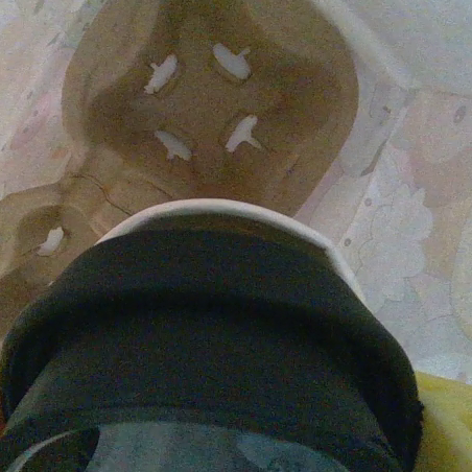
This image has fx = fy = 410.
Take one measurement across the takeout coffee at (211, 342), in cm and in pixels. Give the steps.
Physical span ~ 6.6 cm
Endpoints: (4, 342), (397, 342)
Span in the image = 397 - 4 = 393 px
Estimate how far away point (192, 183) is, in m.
0.220
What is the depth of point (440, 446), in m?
0.068
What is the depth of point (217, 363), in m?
0.056
